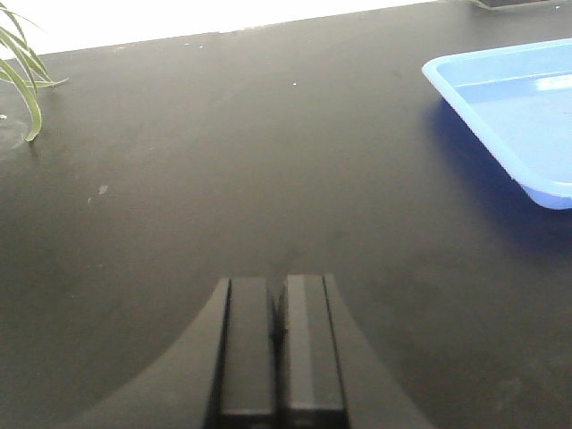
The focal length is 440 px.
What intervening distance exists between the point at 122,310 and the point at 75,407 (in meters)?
0.063

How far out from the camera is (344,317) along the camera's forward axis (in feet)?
0.310

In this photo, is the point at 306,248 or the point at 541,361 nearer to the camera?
the point at 541,361

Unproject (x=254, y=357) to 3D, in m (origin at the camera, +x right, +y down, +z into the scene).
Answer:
(-0.004, 0.031, 0.085)

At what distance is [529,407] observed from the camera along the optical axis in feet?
0.666

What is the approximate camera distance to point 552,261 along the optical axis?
0.269 metres

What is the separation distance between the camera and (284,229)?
1.074 ft

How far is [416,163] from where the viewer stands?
14.65 inches

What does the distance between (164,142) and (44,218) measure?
140mm

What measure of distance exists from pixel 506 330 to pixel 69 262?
293mm

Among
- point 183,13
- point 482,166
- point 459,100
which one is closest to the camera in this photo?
point 482,166

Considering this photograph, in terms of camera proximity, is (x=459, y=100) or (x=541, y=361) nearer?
(x=541, y=361)

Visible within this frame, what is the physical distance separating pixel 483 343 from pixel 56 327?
0.826 ft

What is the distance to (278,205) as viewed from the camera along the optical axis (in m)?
0.352

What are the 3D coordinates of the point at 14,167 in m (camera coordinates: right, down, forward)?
(-0.274, -0.030, 0.465)

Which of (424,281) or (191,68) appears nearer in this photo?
(424,281)

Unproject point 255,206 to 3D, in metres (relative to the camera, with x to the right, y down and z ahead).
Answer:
(-0.017, 0.009, 0.354)

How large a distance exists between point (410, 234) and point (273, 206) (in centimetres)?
10.8

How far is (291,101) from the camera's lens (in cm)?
50.7

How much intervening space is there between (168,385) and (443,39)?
637 mm

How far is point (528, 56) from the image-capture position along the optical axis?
461mm

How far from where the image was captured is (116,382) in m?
0.243

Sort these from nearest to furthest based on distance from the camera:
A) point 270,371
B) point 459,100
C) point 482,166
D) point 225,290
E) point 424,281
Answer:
point 270,371 < point 225,290 < point 424,281 < point 482,166 < point 459,100
